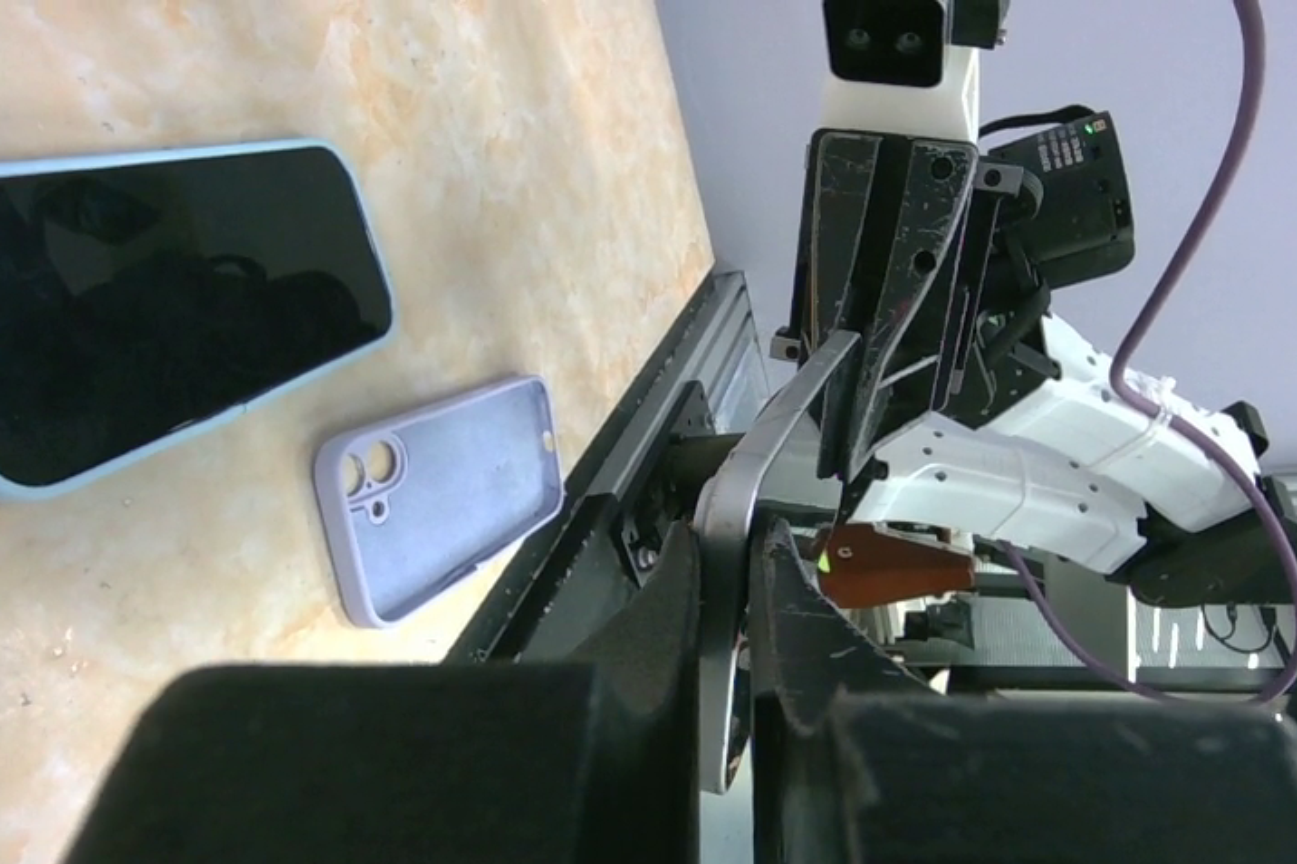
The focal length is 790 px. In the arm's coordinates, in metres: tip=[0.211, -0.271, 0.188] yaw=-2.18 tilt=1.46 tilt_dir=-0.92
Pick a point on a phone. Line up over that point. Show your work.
Phone: pixel (172, 281)
Going straight down, the gripper lands at: (96, 587)
Offset right in the picture: about -0.013 m (measured parallel to the ground, though from here the point appears right of the landing spot)
Offset up in the picture: about 0.083 m
Picture right, in the arm's axes = (cos(yaw), sin(yaw)) = (cos(-2.18), sin(-2.18)) = (-0.572, -0.820)
Picture up, in the arm's axes = (-sin(yaw), cos(yaw)) = (0.820, -0.572)
Move = offset right * picture right + offset up * picture up = -0.013 * (-0.572, -0.820) + 0.083 * (0.820, -0.572) = (0.075, -0.037) m
Goal = tip + move = (0.211, -0.271) + (0.075, -0.037) = (0.286, -0.308) m
Length of the move = sqrt(0.075^2 + (-0.037)^2) = 0.084 m
Lined up before the move (within 0.02 m)? 0.084 >= 0.02, so no
